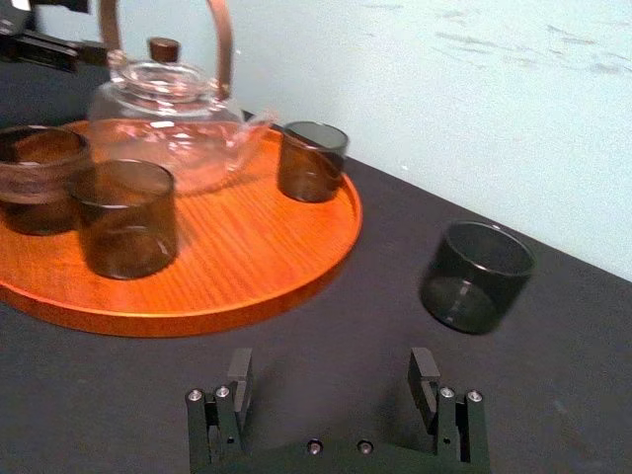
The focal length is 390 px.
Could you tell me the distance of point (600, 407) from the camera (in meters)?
0.246

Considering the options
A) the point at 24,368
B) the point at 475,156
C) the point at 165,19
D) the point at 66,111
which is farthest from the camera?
the point at 165,19

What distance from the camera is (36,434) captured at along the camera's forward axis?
183mm

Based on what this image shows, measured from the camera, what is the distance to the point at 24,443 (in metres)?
0.179

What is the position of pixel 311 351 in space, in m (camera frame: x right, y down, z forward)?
(-0.004, 0.069, 0.248)

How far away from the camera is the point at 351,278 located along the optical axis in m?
0.311

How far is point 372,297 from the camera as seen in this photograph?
0.297 metres

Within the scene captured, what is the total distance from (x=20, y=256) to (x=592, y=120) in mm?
478

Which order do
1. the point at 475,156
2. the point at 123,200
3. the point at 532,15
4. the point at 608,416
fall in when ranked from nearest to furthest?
the point at 608,416
the point at 123,200
the point at 532,15
the point at 475,156

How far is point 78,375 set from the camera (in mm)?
209

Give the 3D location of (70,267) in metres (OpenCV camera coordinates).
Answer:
(-0.170, 0.016, 0.265)

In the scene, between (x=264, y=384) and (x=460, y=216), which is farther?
(x=460, y=216)

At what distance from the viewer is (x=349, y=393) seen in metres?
0.227

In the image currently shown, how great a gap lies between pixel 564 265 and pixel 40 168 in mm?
447

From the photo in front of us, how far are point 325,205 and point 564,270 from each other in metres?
0.239

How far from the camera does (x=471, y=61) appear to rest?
39.1 centimetres

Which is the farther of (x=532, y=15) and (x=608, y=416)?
(x=532, y=15)

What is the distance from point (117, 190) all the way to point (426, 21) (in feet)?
1.129

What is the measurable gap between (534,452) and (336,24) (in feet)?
1.519

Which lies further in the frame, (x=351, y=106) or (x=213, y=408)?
(x=351, y=106)

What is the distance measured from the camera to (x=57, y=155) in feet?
1.020

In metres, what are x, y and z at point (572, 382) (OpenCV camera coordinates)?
(0.171, 0.094, 0.259)

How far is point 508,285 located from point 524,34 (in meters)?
0.252
